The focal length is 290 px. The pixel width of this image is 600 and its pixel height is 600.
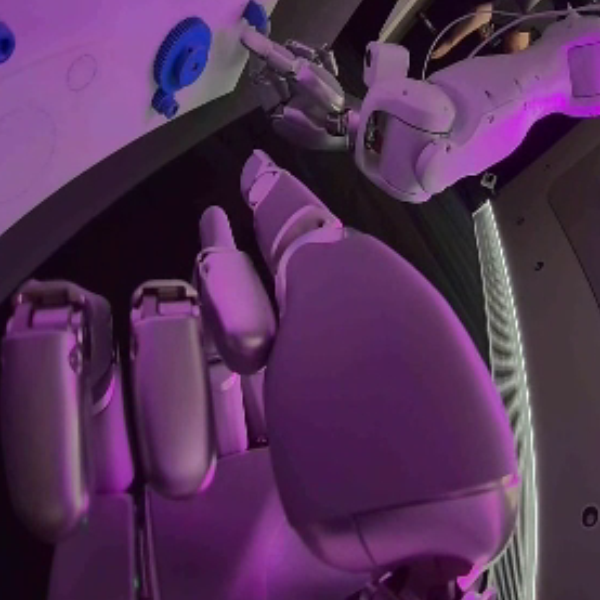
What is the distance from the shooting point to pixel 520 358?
4.893 feet

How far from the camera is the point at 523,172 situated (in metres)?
2.39

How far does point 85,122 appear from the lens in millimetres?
165

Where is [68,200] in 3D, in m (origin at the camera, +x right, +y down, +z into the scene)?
(-0.215, -0.071, 0.212)

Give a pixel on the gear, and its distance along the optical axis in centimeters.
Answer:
(180, 50), 19.2 centimeters

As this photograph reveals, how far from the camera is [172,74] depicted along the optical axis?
0.20 m

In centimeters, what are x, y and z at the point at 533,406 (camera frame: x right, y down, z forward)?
(127.5, 48.6, 126.3)

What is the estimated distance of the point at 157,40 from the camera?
0.17 m

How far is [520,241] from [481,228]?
53.9cm

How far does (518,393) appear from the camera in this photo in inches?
54.42

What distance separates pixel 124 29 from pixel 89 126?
6.9 cm

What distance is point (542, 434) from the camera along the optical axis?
1138mm

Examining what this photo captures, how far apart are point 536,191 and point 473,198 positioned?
2.089ft

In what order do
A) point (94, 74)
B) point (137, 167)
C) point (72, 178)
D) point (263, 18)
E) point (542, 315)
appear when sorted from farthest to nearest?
point (542, 315) → point (137, 167) → point (263, 18) → point (72, 178) → point (94, 74)

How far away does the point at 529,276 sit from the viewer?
5.729ft

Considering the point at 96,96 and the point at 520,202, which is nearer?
the point at 96,96

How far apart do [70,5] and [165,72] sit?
4.39 inches
